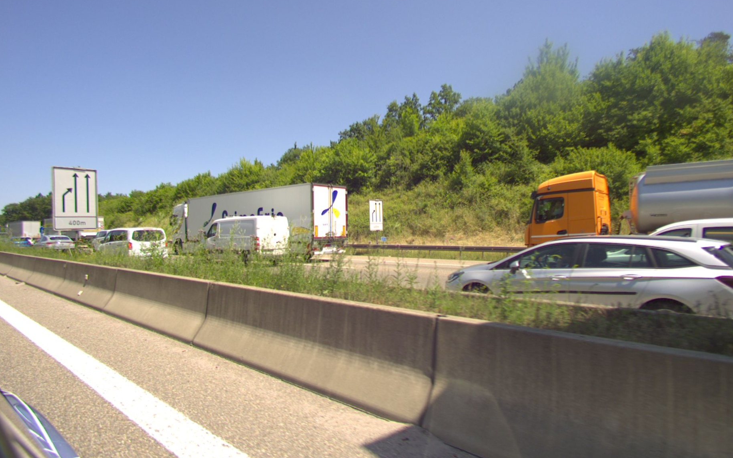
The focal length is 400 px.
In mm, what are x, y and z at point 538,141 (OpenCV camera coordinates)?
(13950, -6929, 32620)

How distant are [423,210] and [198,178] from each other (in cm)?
4869

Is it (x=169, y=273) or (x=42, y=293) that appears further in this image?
(x=42, y=293)

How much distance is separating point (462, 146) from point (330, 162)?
1436cm

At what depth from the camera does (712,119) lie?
25424 millimetres

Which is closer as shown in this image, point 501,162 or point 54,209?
point 54,209

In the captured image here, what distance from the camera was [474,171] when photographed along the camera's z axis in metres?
31.6

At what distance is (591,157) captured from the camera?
2664cm

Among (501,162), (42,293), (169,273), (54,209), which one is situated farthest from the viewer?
(501,162)

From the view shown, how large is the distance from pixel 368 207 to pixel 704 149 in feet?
70.0

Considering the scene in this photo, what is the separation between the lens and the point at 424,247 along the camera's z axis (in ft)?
77.9

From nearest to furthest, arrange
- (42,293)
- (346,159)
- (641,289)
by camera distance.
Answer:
(641,289) < (42,293) < (346,159)

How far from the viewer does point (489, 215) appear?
27.1 metres

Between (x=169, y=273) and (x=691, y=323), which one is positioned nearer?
(x=691, y=323)

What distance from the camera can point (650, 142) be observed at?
2723 cm

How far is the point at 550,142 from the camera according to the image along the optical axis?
31597 mm

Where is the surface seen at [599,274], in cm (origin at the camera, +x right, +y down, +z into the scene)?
(342, 64, 595)

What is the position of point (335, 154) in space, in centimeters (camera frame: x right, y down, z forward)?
(-339, -790, 4315)

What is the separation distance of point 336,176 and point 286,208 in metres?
21.0

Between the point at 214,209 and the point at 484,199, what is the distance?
18875 mm

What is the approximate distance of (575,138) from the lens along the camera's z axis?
30962 mm

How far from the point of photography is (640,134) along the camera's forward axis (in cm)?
2835

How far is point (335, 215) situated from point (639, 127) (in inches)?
890
